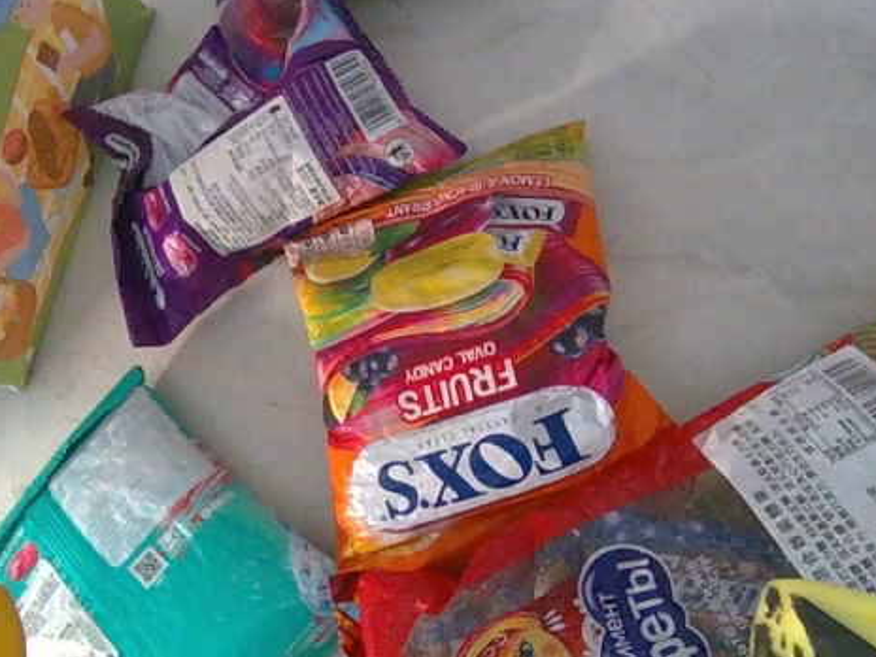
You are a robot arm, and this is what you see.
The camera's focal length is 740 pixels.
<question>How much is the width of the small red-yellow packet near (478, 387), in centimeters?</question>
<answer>Approximately 10.8 centimeters.</answer>
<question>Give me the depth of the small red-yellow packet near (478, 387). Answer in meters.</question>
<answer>0.258 meters from the camera.</answer>
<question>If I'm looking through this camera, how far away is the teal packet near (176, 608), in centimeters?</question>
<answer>That's 27.9 centimeters.</answer>
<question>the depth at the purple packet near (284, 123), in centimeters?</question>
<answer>29.1 centimeters, roughly.</answer>
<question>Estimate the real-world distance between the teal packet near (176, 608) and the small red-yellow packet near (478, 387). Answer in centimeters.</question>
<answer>Roughly 14.1 centimeters.</answer>
